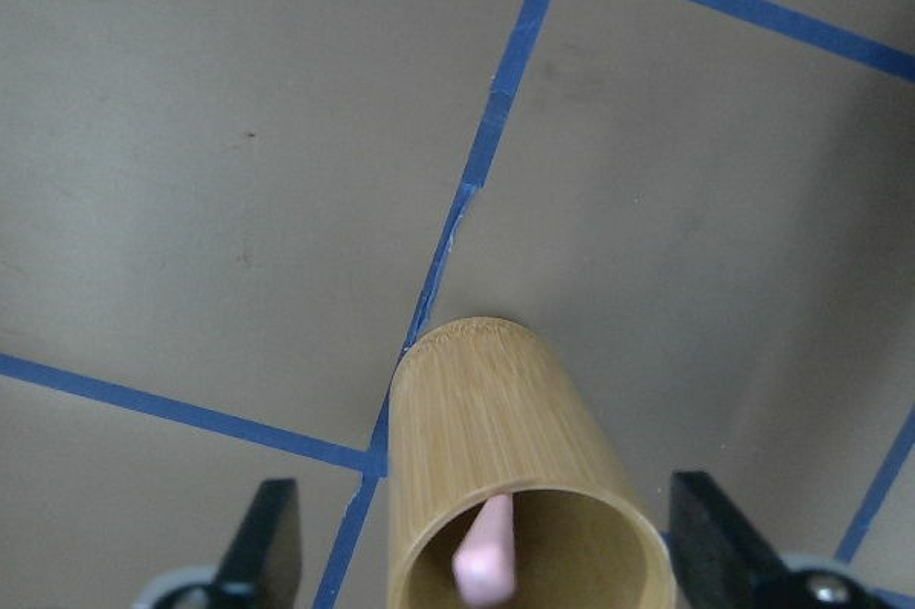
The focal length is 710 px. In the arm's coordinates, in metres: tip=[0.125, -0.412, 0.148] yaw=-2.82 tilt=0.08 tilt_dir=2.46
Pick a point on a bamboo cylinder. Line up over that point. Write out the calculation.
Bamboo cylinder: at (491, 418)
Going straight down, the gripper lands at: (441, 311)
Error right in the image ≈ 0.010 m
Error up in the image ≈ -0.011 m
Image right, in the arm's axes = (cos(yaw), sin(yaw)) = (cos(-2.82), sin(-2.82)) = (-0.949, -0.316)
Image up, in the arm's axes = (-sin(yaw), cos(yaw)) = (0.316, -0.949)
Move = error right · image right + error up · image up = 0.010 · (-0.949, -0.316) + (-0.011) · (0.316, -0.949) = (-0.013, 0.007) m
New position = tip + move = (0.125, -0.412) + (-0.013, 0.007) = (0.112, -0.405) m
Length of the move = √((-0.013)² + 0.007²) = 0.015 m
Lined up before the move (within 0.02 m)? 0.015 < 0.02, so yes
